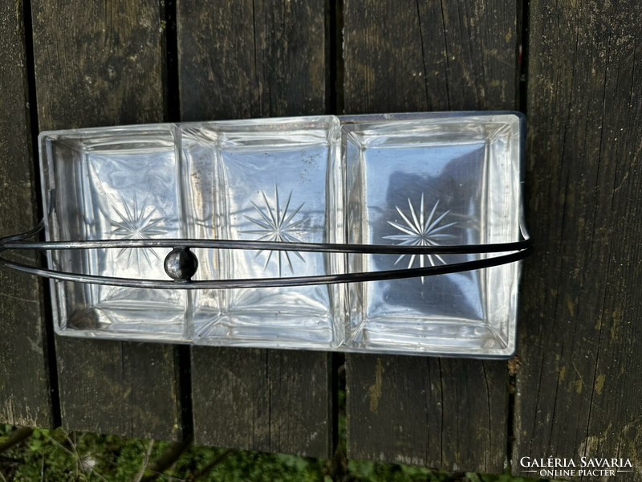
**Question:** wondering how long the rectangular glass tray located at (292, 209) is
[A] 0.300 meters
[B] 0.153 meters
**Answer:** A

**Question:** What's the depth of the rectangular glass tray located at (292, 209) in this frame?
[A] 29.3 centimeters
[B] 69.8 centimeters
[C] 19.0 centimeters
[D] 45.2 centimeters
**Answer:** D

